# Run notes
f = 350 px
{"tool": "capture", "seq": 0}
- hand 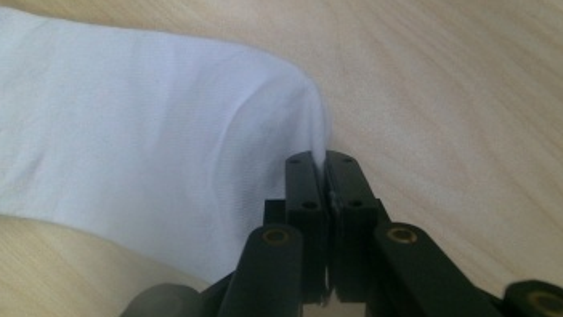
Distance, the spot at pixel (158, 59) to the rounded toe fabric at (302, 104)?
approx. 7 centimetres
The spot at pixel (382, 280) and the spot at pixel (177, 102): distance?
approx. 10 centimetres
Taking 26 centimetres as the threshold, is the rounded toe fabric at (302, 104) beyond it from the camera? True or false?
false
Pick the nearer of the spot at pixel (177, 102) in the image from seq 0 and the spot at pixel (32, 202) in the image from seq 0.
the spot at pixel (177, 102) in the image from seq 0
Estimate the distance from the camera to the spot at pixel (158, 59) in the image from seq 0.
approx. 14 centimetres
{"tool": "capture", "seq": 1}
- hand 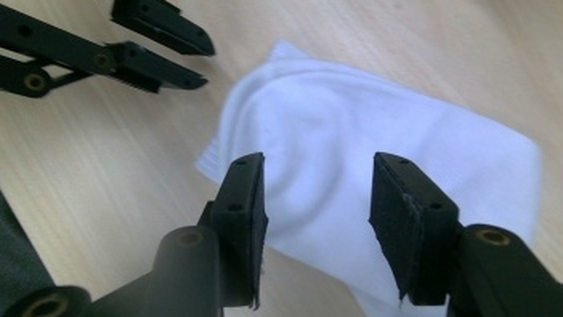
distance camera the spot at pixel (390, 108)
approx. 16 centimetres
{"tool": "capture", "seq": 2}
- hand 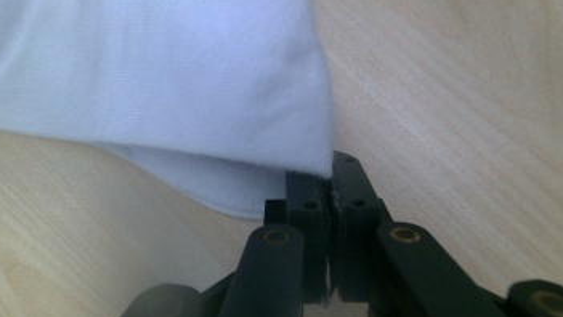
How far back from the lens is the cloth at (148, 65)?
approx. 11 centimetres
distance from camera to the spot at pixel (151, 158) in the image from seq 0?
approx. 13 centimetres
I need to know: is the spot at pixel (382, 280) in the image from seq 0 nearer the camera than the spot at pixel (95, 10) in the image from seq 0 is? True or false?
true
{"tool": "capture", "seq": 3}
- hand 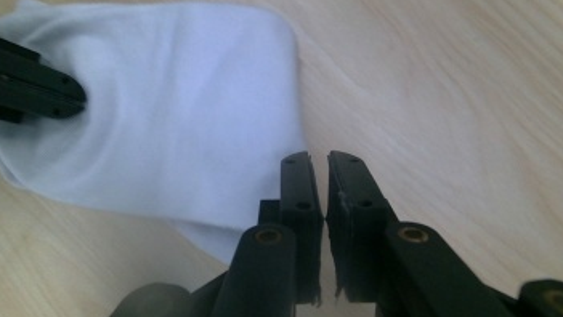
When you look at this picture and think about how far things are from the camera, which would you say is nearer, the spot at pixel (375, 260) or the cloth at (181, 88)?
the spot at pixel (375, 260)
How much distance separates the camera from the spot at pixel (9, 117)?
approx. 13 centimetres
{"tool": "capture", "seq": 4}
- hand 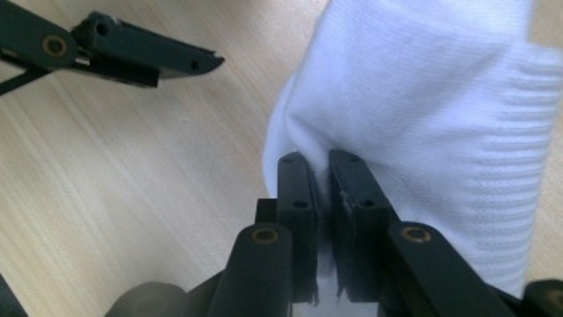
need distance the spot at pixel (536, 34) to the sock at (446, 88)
approx. 3 centimetres
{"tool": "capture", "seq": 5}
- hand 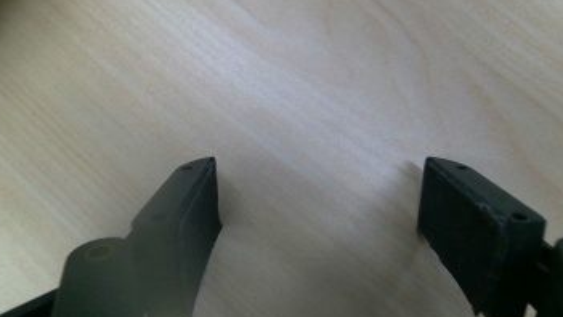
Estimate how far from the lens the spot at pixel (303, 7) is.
approx. 11 centimetres
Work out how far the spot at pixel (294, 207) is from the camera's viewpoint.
approx. 11 centimetres
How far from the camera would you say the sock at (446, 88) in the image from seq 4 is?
approx. 10 centimetres
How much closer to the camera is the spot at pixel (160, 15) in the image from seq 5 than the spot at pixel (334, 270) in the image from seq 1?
5 centimetres
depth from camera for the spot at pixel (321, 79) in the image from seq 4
approx. 10 centimetres
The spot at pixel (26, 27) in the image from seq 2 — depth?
approx. 12 centimetres
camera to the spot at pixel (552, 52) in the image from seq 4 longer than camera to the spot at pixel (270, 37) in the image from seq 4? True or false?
false
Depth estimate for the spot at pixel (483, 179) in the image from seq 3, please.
approx. 14 centimetres
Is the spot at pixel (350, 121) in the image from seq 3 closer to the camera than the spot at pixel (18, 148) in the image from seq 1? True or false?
true
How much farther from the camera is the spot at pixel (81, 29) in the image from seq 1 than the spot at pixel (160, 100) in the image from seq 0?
6 centimetres
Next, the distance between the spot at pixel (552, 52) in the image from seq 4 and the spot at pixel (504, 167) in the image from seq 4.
approx. 4 centimetres
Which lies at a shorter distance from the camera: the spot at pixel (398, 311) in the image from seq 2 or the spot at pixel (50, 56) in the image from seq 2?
the spot at pixel (398, 311) in the image from seq 2
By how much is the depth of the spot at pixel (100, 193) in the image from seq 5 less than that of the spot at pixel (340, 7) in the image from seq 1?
6 centimetres
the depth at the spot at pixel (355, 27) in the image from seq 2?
approx. 11 centimetres
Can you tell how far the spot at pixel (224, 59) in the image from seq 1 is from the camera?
approx. 18 centimetres
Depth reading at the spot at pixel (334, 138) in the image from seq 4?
approx. 11 centimetres
